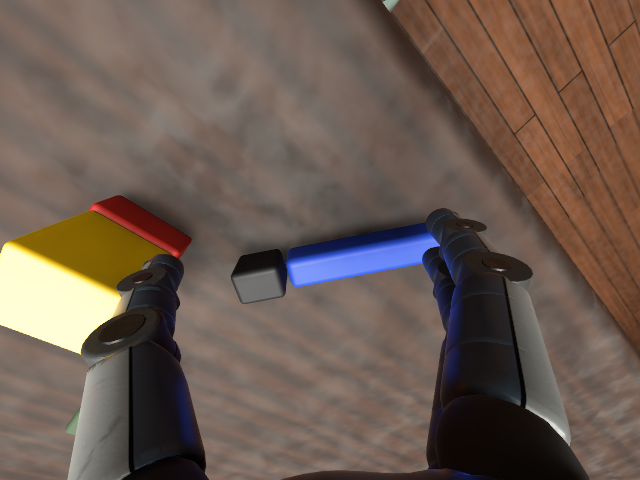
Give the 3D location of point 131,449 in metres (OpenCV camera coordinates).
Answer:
(-0.035, 0.038, 0.043)

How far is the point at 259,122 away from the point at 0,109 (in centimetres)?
15.0

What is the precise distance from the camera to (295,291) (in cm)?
20.9

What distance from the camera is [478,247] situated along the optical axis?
8.1 cm

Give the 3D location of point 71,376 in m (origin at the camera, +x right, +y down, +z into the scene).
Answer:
(-0.250, 0.137, 0.233)

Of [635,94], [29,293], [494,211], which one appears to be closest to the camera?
[29,293]

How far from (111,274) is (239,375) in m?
0.187

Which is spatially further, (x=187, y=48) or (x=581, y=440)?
(x=581, y=440)

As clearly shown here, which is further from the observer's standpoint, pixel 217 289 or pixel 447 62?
pixel 447 62

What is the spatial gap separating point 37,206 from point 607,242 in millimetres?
2494

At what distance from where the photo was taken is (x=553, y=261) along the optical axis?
219 millimetres

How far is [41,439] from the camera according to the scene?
27.2 cm

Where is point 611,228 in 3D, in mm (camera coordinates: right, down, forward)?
(1861, -73, 1479)

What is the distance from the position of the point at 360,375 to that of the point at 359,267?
16.7 centimetres

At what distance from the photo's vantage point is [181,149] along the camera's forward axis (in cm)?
15.3

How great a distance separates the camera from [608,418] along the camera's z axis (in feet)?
1.175

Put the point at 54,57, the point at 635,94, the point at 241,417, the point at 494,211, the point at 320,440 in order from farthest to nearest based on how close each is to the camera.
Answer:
the point at 635,94 → the point at 320,440 → the point at 241,417 → the point at 494,211 → the point at 54,57

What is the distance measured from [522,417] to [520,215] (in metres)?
0.218

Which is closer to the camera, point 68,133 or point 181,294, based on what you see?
point 68,133

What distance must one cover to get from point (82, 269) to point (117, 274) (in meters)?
0.013

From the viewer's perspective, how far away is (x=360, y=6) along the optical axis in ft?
0.429

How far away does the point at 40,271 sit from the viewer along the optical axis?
10.4 centimetres

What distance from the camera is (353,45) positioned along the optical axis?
0.448 feet
